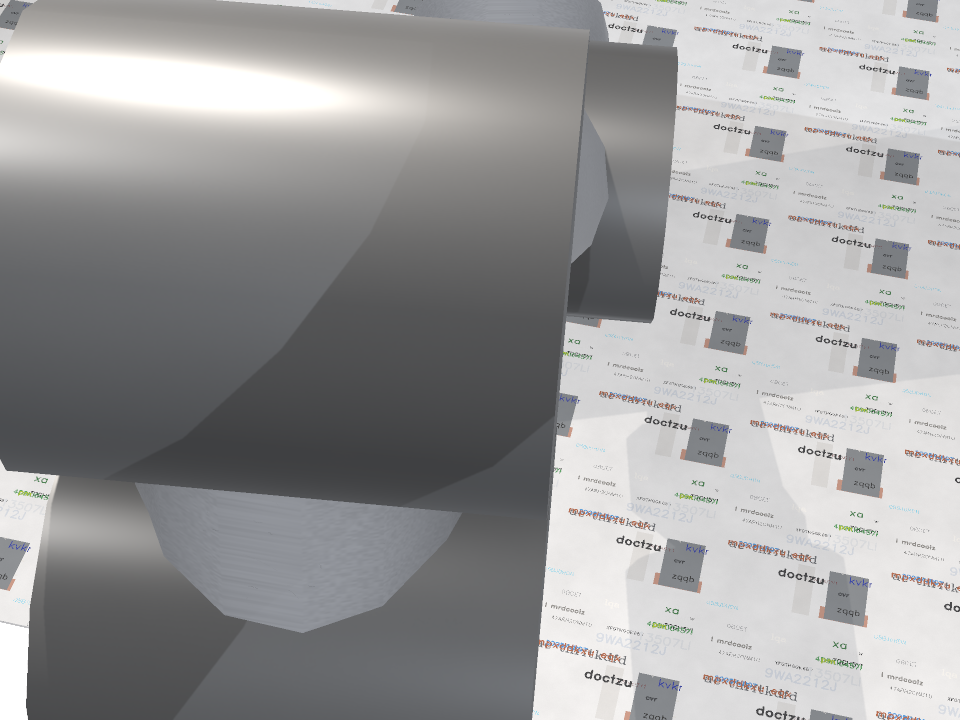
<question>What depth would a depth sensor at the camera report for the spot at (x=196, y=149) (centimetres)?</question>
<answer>approximately 34.6 centimetres</answer>
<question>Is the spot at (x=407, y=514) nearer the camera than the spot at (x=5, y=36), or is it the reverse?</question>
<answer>the spot at (x=407, y=514)</answer>
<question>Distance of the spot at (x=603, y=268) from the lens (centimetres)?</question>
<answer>approximately 65.8 centimetres</answer>
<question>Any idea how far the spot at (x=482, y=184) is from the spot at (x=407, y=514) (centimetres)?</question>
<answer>approximately 8.5 centimetres</answer>
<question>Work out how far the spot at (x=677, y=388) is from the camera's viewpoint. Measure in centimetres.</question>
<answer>approximately 185.6 centimetres</answer>
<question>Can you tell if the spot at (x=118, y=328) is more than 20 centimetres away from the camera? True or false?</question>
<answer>true</answer>
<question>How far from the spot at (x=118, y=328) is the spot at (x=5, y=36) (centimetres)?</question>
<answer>approximately 195.9 centimetres</answer>
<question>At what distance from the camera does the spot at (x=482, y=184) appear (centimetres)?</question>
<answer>approximately 34.3 centimetres</answer>
